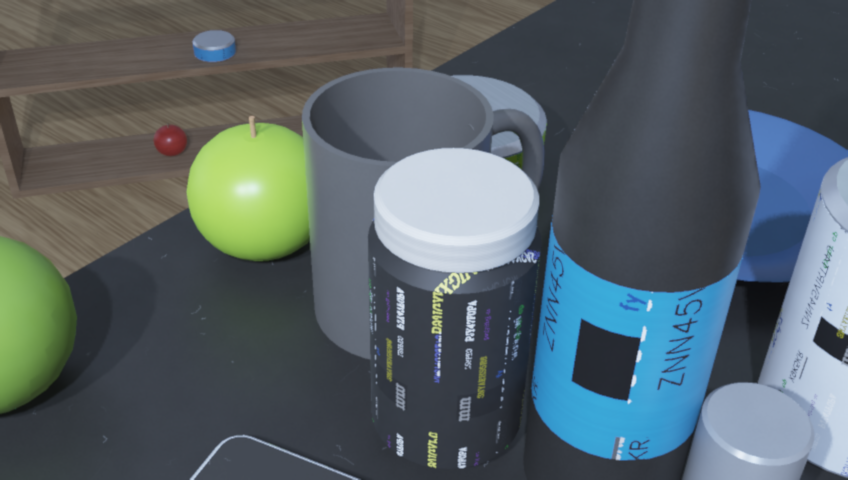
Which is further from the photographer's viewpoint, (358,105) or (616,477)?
(358,105)

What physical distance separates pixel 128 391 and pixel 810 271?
272mm

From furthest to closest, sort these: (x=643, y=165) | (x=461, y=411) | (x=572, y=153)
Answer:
(x=461, y=411)
(x=572, y=153)
(x=643, y=165)

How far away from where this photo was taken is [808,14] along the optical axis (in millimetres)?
712

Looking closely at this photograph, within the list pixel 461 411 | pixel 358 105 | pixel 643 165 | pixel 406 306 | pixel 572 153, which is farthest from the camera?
pixel 358 105

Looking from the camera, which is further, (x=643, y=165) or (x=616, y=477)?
(x=616, y=477)

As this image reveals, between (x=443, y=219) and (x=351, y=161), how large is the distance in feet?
0.21

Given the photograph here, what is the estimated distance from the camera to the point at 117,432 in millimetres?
394

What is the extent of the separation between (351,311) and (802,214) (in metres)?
0.25

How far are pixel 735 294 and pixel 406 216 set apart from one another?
0.703 feet

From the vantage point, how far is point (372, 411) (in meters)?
0.39

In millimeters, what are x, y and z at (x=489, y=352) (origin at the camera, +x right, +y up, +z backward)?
(23, -39, -341)

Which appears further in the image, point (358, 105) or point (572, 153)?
point (358, 105)

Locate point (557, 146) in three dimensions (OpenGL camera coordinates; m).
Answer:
(0.076, 0.054, -0.567)

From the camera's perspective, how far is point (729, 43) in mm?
260

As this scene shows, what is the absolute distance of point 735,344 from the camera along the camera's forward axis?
0.44 metres

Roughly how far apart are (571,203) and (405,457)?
137 millimetres

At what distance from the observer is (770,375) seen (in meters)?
0.39

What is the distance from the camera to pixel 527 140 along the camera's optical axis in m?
0.43

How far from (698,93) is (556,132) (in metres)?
0.32

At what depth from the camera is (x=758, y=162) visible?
548mm

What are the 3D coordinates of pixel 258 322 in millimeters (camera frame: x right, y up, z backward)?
(-74, -37, -446)

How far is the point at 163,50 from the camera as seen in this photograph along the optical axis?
6.786 feet
